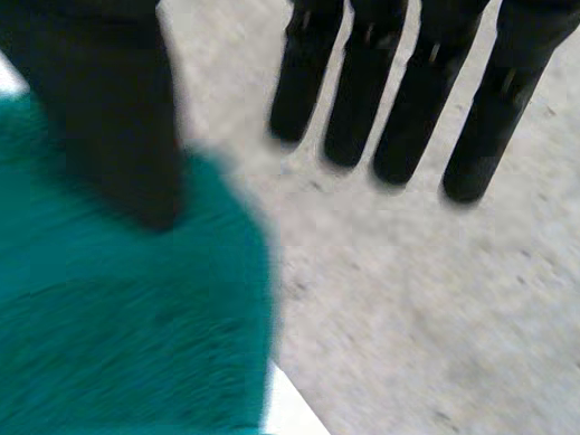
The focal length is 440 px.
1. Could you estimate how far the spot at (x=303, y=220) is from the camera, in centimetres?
About 51.3 centimetres from the camera.
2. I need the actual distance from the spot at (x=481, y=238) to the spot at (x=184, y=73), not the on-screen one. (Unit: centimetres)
Approximately 42.0 centimetres.
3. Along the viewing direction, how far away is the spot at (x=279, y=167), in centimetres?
The spot at (x=279, y=167) sits about 52.9 centimetres away.
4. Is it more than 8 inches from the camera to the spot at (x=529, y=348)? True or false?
true
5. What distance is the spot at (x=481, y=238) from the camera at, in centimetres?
Close to 45.3 centimetres.
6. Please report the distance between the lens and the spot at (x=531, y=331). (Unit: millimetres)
Its depth is about 429 millimetres.
